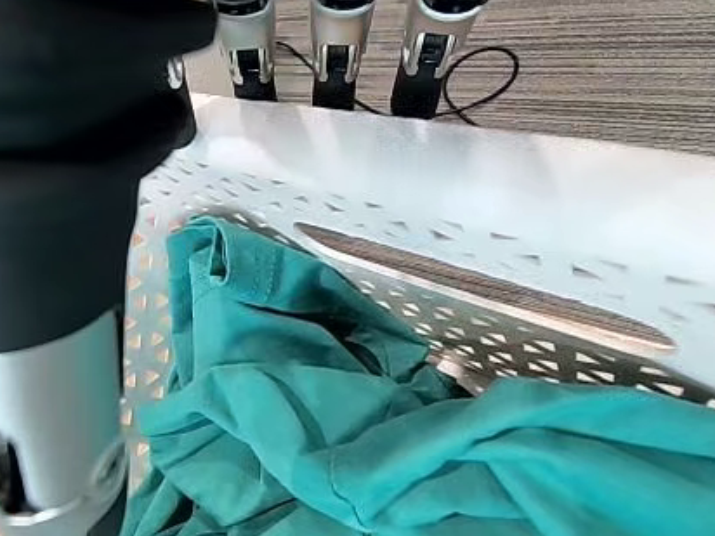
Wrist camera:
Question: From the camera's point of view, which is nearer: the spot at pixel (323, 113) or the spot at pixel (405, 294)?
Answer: the spot at pixel (323, 113)

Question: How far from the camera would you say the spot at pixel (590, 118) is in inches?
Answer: approx. 28.9 inches

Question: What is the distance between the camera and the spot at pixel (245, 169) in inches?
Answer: approx. 6.3 inches

